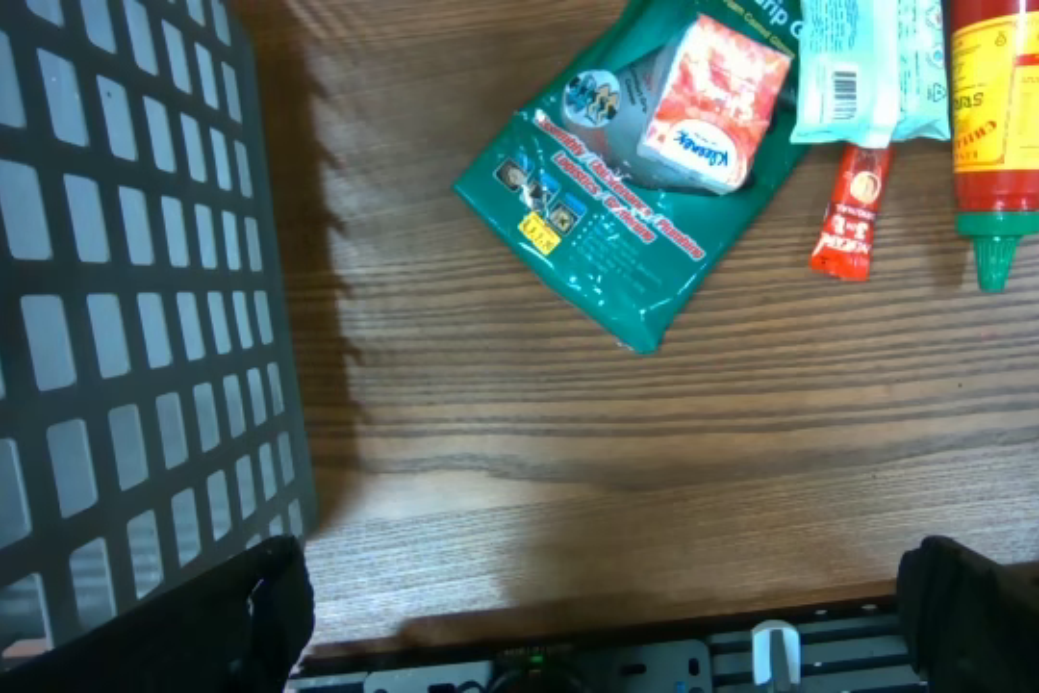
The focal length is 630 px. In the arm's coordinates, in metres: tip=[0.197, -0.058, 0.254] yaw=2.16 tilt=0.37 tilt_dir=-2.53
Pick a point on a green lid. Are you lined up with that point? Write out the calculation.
Green lid: pixel (993, 230)
Where the gripper would land: (615, 367)
Offset right in the image ~ 0.196 m
Offset up in the image ~ 0.079 m
Image right, in the arm's axes = (cos(yaw), sin(yaw)) = (cos(2.16), sin(2.16)) = (-0.556, 0.831)
Image up, in the arm's axes = (-sin(yaw), cos(yaw)) = (-0.831, -0.556)
Move = offset right * image right + offset up * image up = 0.196 * (-0.556, 0.831) + 0.079 * (-0.831, -0.556) = (-0.175, 0.119) m
New position = tip + move = (0.197, -0.058) + (-0.175, 0.119) = (0.022, 0.061) m
Distance to move = sqrt((-0.175)**2 + 0.119**2) = 0.212 m
Lined up (within 0.02 m)? 0.212 >= 0.02, so no
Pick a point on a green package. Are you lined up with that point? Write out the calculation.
Green package: pixel (618, 210)
Where the gripper would land: (615, 367)
Offset right in the image ~ 0.001 m
Offset up in the image ~ 0.086 m
Image right, in the arm's axes = (cos(yaw), sin(yaw)) = (cos(2.16), sin(2.16)) = (-0.556, 0.831)
Image up, in the arm's axes = (-sin(yaw), cos(yaw)) = (-0.831, -0.556)
Move = offset right * image right + offset up * image up = 0.001 * (-0.556, 0.831) + 0.086 * (-0.831, -0.556) = (-0.072, -0.047) m
New position = tip + move = (0.197, -0.058) + (-0.072, -0.047) = (0.125, -0.105) m
Distance to move = sqrt((-0.072)**2 + (-0.047)**2) = 0.086 m
Lined up (within 0.02 m)? 0.086 >= 0.02, so no
